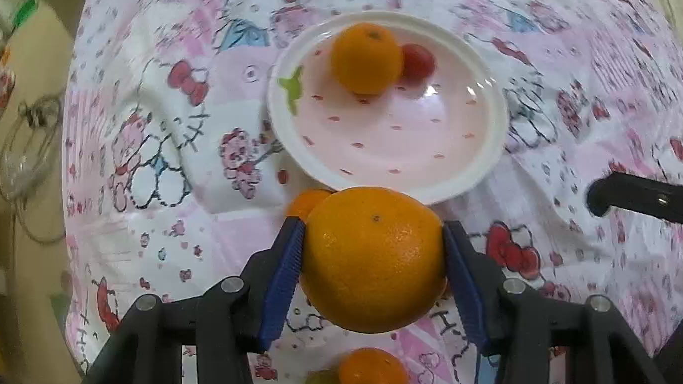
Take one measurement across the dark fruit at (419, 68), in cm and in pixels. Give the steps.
True size ≈ 3.5 cm
Edge pixels: (419, 44), (419, 82)
Size in pixels = 82 − 44 = 38 px
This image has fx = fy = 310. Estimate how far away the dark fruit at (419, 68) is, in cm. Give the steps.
Depth = focal length × true size / size in pixels = 310 × 3.5 / 38 = 28.6 cm
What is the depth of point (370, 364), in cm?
14.9
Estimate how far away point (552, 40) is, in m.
0.32
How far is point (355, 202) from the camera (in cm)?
11.5
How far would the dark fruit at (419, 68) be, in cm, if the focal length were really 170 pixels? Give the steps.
Depth = focal length × true size / size in pixels = 170 × 3.5 / 38 = 15.7 cm
